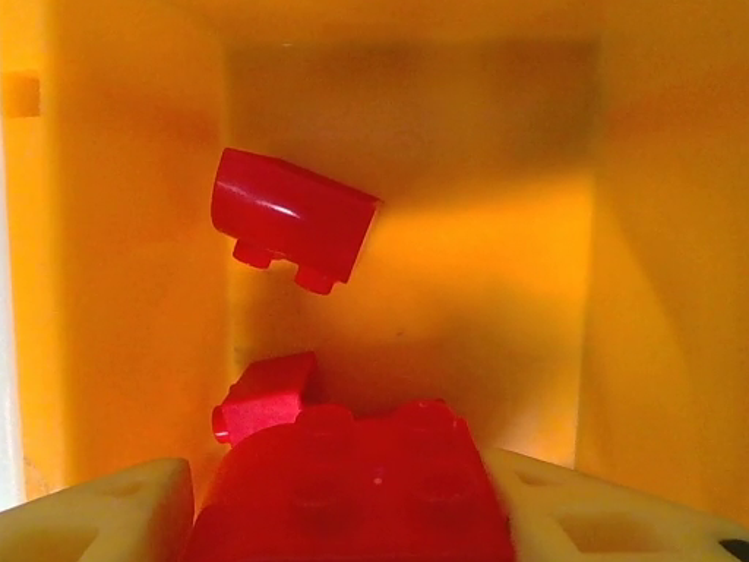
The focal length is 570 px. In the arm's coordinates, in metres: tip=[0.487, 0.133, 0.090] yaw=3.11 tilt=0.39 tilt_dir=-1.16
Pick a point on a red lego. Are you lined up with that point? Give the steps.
Red lego: pixel (345, 549)
Spot straight below the gripper: (327, 480)
Gap right in the picture ≈ 0.006 m
Gap up in the picture ≈ 0.003 m
Picture right, in the arm's axes = (cos(yaw), sin(yaw)) = (cos(3.11), sin(3.11)) = (-1.000, 0.032)
Picture up, in the arm's axes = (-sin(yaw), cos(yaw)) = (-0.032, -1.000)
Move = gap right * picture right + gap up * picture up = 0.006 * (-1.000, 0.032) + 0.003 * (-0.032, -1.000) = (-0.006, -0.003) m
New position = tip + move = (0.487, 0.133) + (-0.006, -0.003) = (0.481, 0.130) m
Distance to move = sqrt((-0.006)^2 + (-0.003)^2) = 0.007 m
Lined up (within 0.02 m)? 0.007 < 0.02, so yes
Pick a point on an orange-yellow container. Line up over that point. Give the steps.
Orange-yellow container: pixel (113, 205)
Spot straight below the gripper: (327, 480)
Gap right in the picture ≈ -0.044 m
Gap up in the picture ≈ 0.046 m
Picture right, in the arm's axes = (cos(yaw), sin(yaw)) = (cos(3.11), sin(3.11)) = (-1.000, 0.032)
Picture up, in the arm's axes = (-sin(yaw), cos(yaw)) = (-0.032, -1.000)
Move = gap right * picture right + gap up * picture up = -0.044 * (-1.000, 0.032) + 0.046 * (-0.032, -1.000) = (0.043, -0.047) m
New position = tip + move = (0.487, 0.133) + (0.043, -0.047) = (0.530, 0.086) m
Distance to move = sqrt(0.043^2 + (-0.047)^2) = 0.064 m
Lined up to begin with (within 0.02 m)? 0.064 >= 0.02, so no
